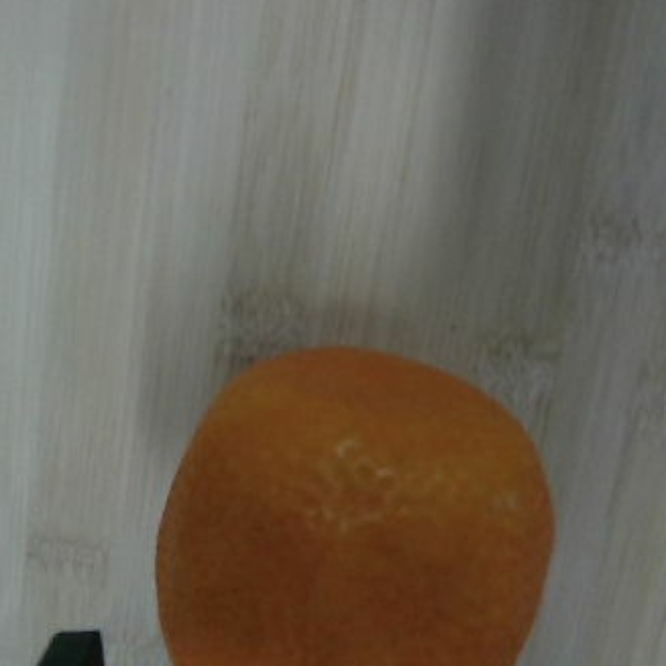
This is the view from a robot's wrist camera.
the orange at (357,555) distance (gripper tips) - 2.7 centimeters
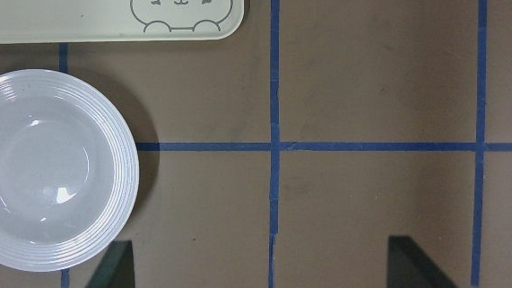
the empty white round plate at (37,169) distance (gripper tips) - 40.0 centimeters
